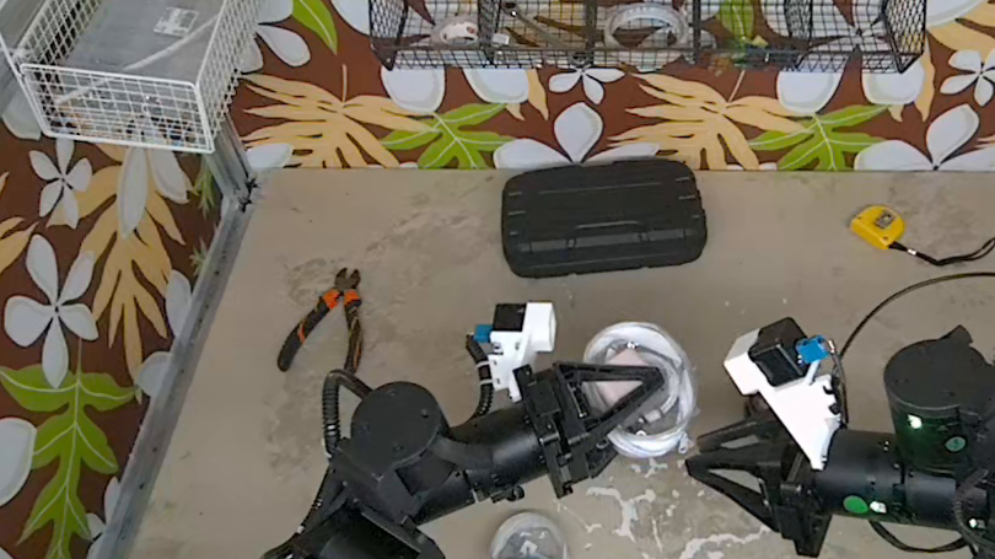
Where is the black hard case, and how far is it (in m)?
(560, 218), 1.117 m
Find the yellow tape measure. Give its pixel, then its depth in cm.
(880, 226), 116.0 cm
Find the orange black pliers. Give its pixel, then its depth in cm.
(347, 294), 109.6 cm
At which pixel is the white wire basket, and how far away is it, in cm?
(133, 26), 86.7 cm
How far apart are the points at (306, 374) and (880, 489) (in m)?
0.71
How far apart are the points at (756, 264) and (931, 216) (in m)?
0.26
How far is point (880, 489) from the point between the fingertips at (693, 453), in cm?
14.3
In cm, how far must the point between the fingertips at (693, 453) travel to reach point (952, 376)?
21.2
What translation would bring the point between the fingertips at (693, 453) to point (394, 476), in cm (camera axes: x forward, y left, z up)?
-9.7, 19.2, 0.6
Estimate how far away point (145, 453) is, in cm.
102.8
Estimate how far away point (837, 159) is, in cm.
126.1
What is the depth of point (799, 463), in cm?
56.5
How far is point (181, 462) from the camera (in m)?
0.98
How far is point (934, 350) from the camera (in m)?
0.53
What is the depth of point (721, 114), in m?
1.20
